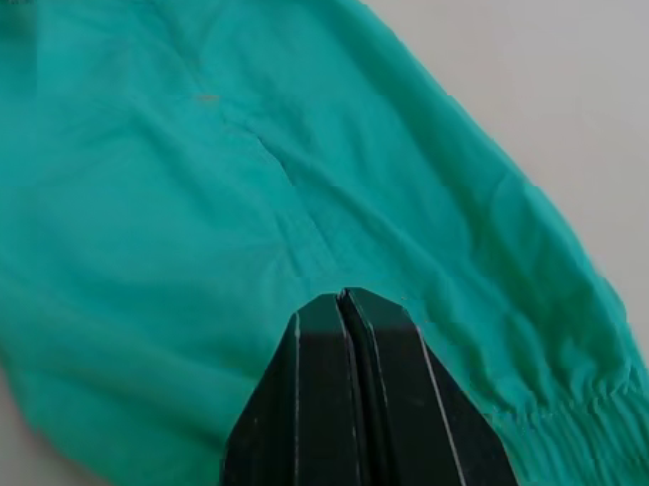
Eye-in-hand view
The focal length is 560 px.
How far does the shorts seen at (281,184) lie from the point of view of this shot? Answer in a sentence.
In this image, the depth of the shorts seen at (281,184) is roughly 7.7 in.
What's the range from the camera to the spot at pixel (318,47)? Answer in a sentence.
In camera coordinates, the spot at pixel (318,47) has a depth of 9.0 in.
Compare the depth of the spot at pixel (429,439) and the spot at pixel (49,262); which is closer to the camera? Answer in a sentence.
Looking at the spot at pixel (429,439) and the spot at pixel (49,262), what sits nearer the lens is the spot at pixel (429,439).
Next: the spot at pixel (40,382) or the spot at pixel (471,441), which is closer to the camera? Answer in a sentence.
Of the spot at pixel (471,441) and the spot at pixel (40,382), the one nearer the lens is the spot at pixel (471,441).
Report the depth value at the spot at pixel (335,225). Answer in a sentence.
The spot at pixel (335,225) lies at roughly 7.3 in from the camera.
